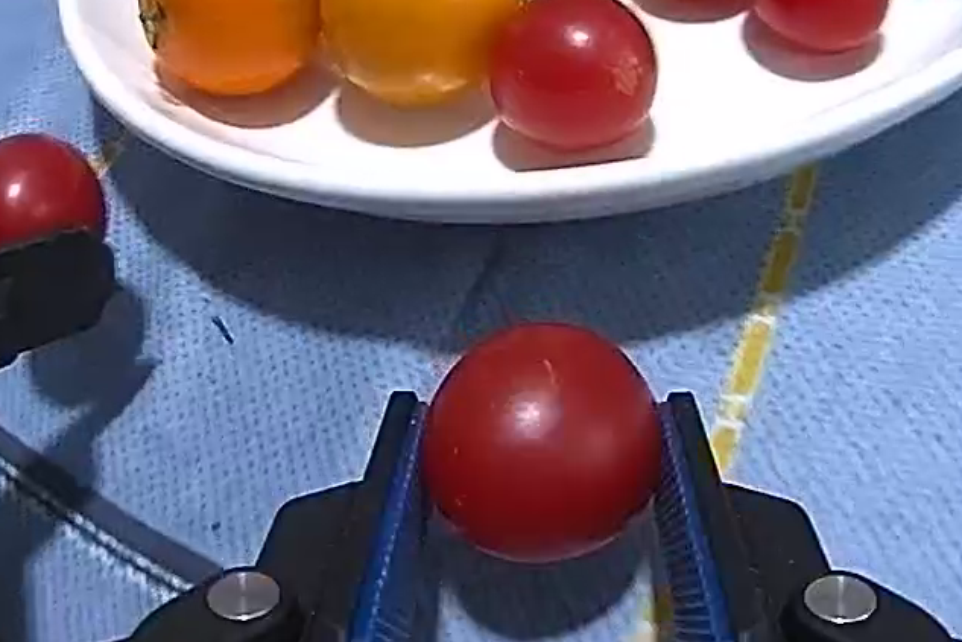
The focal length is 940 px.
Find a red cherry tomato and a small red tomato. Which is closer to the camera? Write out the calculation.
Red cherry tomato: at (543, 422), depth ≈ 10.9 cm
Small red tomato: at (578, 58), depth ≈ 15.8 cm
Comparison: 10.9 < 15.8
Closer to the camera: red cherry tomato
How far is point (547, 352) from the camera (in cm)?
11.5
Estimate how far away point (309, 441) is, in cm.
15.4
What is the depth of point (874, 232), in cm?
16.6
